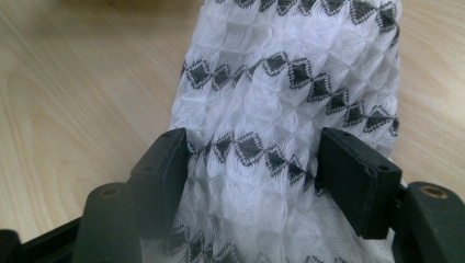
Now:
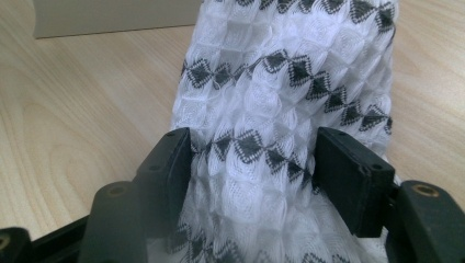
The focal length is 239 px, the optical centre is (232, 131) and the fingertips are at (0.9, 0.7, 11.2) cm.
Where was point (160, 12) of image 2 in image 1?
[167, 16]
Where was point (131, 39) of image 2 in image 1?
[134, 41]
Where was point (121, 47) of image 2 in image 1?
[124, 49]
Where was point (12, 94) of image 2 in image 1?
[22, 105]
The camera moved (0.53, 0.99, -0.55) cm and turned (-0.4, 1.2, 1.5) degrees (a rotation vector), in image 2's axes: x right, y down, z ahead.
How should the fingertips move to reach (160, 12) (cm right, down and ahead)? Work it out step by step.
In image 1: (167, 16)
Lens distortion: small
Corrected for the turn = (167, 16) rotated by (0.4, -1.2, -1.5) degrees = (158, 15)
Shift in y = 15 - 12 = 3 px, too small to triangulate
Depth by eye ≈ 16.7 cm
Right of the camera = (x - centre x) × depth / focal length = (160 - 232) × 16.7 / 239 = -5.0 cm
Down from the camera = (y - centre y) × depth / focal length = (12 - 131) × 16.7 / 239 = -8.3 cm
From the fingertips = (right, down, depth) - fingertips = (-5.0, -8.3, 16.7) - (0.9, 0.7, 11.2) = (-5.9, -9.0, 5.5) cm
Would closing now pinch that exact spot? no
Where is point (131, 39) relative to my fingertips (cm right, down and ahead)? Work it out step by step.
In image 1: (134, 41)
Lens distortion: small
Corrected for the turn = (134, 41) rotated by (0.4, -1.2, -1.5) degrees = (125, 41)
Shift in x = 125 - 131 = -6 px, too small to triangulate
Depth by eye ≈ 15.6 cm
Right of the camera = (x - centre x) × depth / focal length = (131 - 232) × 15.6 / 239 = -6.6 cm
Down from the camera = (y - centre y) × depth / focal length = (39 - 131) × 15.6 / 239 = -6.0 cm
From the fingertips = (right, down, depth) - fingertips = (-6.6, -6.0, 15.6) - (0.9, 0.7, 11.2) = (-7.5, -6.7, 4.4) cm
Would closing now pinch that exact spot? no
